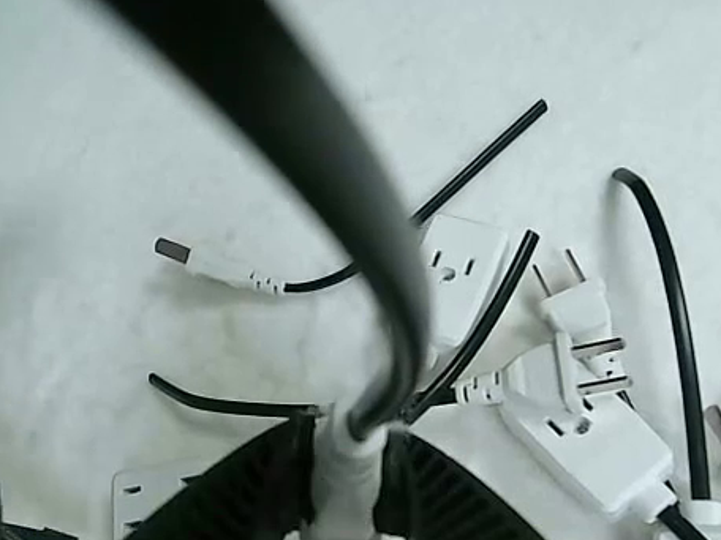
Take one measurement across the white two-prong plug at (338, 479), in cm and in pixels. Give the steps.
Real size ≈ 1.2 cm
Endpoints: (312, 478), (380, 483)
Apparent size = √((380 − 312)² + (483 − 478)²) = 68 px
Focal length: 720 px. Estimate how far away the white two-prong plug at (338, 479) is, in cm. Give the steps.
Distance = focal length × real size ÷ apparent size = 720 × 1.2 ÷ 68 = 12.7 cm
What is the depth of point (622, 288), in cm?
25.4
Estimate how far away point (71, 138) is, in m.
0.357
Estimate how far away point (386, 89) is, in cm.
31.2
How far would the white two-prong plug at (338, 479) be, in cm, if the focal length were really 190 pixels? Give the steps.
Distance = focal length × real size ÷ apparent size = 190 × 1.2 ÷ 68 = 3.4 cm
